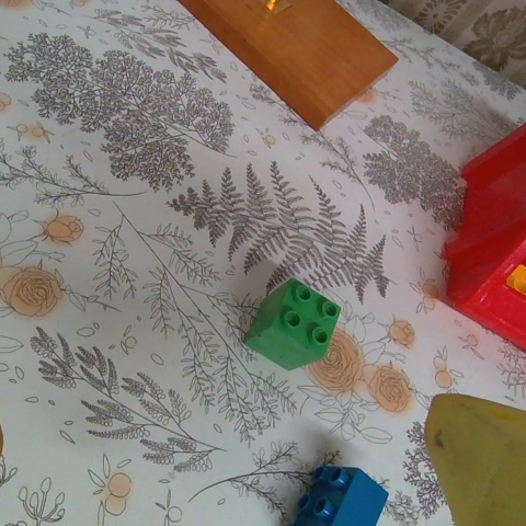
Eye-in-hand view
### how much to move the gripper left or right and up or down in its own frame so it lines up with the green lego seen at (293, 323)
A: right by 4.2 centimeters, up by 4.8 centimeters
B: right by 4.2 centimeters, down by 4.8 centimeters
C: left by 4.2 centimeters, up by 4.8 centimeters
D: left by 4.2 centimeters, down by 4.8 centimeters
B

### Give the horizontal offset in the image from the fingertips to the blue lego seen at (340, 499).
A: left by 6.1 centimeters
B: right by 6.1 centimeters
B

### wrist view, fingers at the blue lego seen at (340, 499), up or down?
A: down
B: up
A

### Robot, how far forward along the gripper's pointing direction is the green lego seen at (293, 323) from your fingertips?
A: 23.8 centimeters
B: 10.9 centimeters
B

